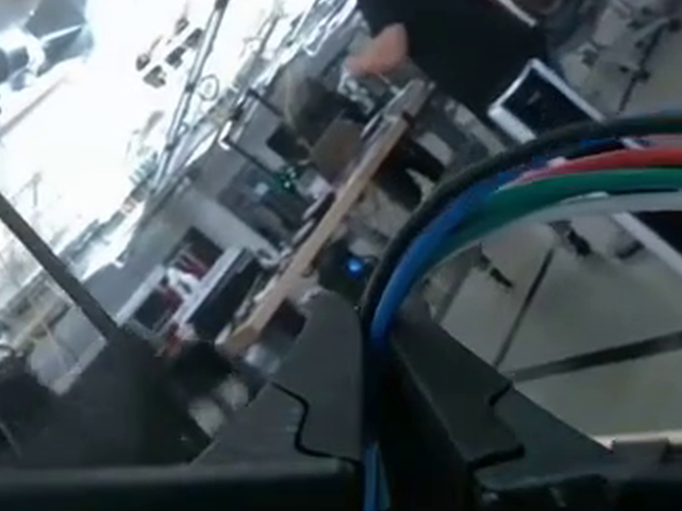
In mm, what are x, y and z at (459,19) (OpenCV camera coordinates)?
(357, -713, 2012)

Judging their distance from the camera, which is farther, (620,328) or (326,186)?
(326,186)

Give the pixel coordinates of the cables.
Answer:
(628, 176)

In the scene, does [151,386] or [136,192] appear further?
[136,192]

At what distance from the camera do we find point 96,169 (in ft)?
12.649

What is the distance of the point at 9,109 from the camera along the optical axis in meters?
3.563

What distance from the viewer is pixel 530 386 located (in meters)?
2.482

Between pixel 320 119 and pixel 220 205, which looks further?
pixel 220 205

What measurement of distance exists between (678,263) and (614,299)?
75.4 cm

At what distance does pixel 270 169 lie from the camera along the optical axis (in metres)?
3.861

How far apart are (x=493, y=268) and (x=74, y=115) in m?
2.461

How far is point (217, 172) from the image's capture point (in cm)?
392.9

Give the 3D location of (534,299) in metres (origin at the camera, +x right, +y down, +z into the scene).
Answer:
(0.818, 0.182, 2.910)

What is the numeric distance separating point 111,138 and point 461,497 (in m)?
4.088

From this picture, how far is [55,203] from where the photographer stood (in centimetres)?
378.1

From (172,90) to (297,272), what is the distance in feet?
7.334

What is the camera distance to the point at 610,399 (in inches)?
80.96

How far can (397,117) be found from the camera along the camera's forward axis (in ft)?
8.016
